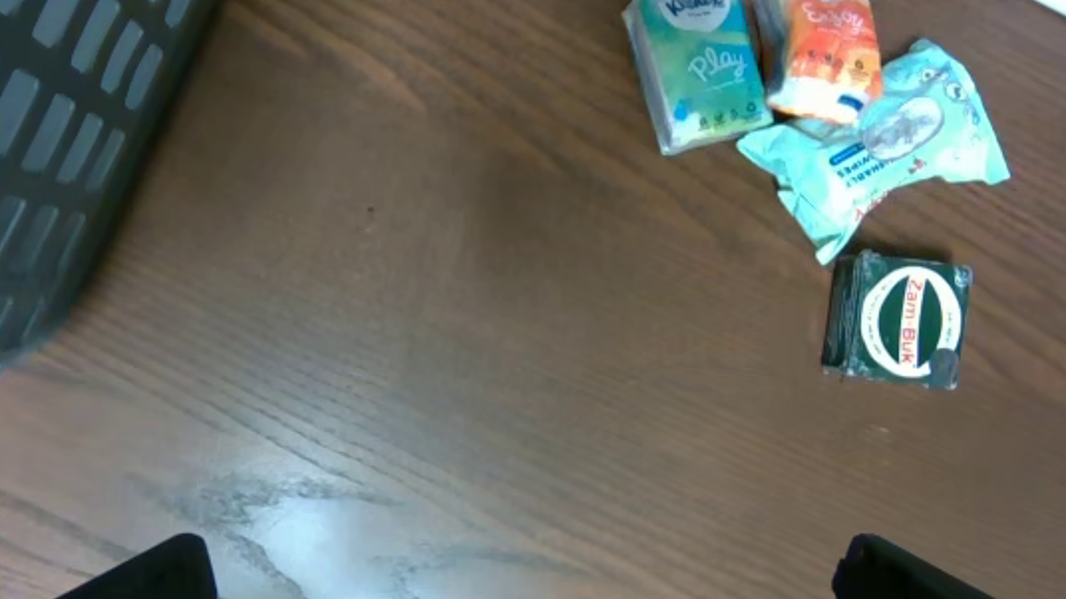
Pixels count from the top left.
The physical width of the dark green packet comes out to 65 millimetres.
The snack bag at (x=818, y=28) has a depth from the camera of 288 millimetres.
